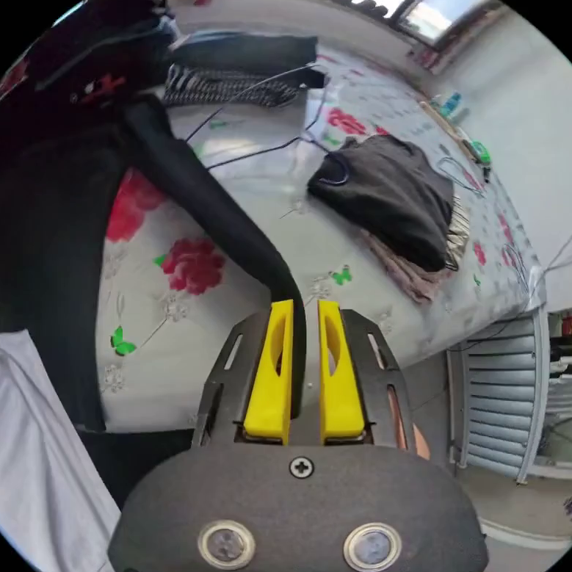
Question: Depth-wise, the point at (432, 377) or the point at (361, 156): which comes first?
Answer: point at (361, 156)

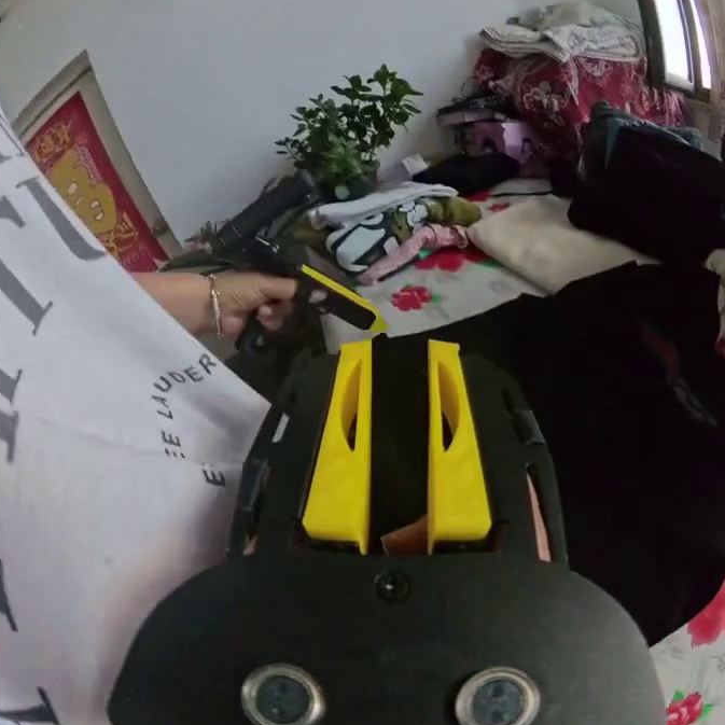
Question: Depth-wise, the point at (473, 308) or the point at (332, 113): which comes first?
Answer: point at (473, 308)

